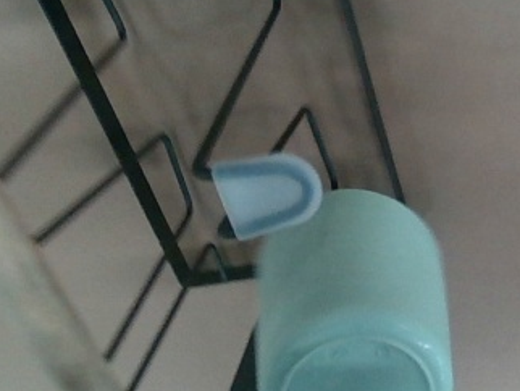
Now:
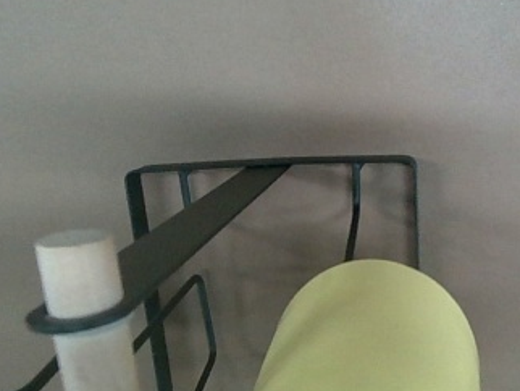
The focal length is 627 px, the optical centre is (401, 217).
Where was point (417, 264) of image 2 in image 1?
out of view
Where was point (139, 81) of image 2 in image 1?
out of view
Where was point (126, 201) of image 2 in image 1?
out of view
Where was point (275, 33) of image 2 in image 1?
out of view
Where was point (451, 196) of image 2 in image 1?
out of view
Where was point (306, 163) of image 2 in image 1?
out of view
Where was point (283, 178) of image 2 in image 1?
out of view
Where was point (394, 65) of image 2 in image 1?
out of view
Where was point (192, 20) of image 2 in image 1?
out of view
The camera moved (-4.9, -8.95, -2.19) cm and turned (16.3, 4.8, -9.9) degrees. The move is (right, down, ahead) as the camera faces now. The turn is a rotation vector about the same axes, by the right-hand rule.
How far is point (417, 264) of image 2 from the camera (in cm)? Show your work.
Match in image 1: out of view, so can't triangulate
Depth by eye ≈ 29.5 cm
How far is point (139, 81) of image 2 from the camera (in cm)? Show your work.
Match in image 1: out of view, so can't triangulate
Depth by eye ≈ 27.8 cm
